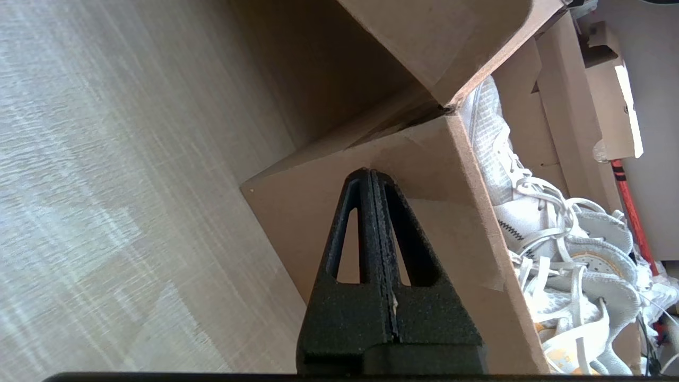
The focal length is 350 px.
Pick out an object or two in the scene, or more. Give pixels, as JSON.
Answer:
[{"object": "shoes", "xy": [556, 228]}]

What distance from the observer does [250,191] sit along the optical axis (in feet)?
0.651

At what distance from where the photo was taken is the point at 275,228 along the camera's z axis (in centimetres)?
19.8

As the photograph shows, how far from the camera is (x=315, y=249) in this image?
0.180m

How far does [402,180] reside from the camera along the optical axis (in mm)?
132

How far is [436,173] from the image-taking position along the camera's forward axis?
0.385 ft
